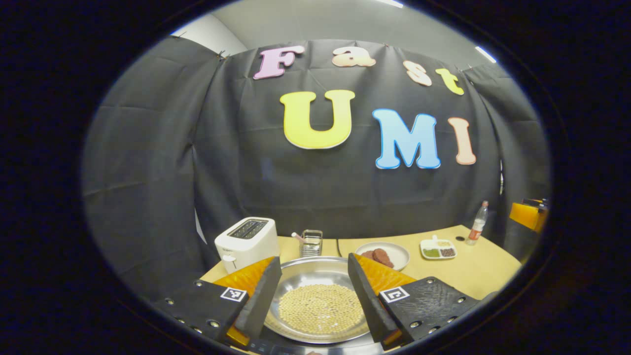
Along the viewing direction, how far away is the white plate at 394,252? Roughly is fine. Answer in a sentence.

That's 52 cm.

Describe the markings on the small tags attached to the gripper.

Each tag has a black-and-white square pattern, like a fiducial marker.

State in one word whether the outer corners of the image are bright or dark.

Dark

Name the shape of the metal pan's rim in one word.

Round

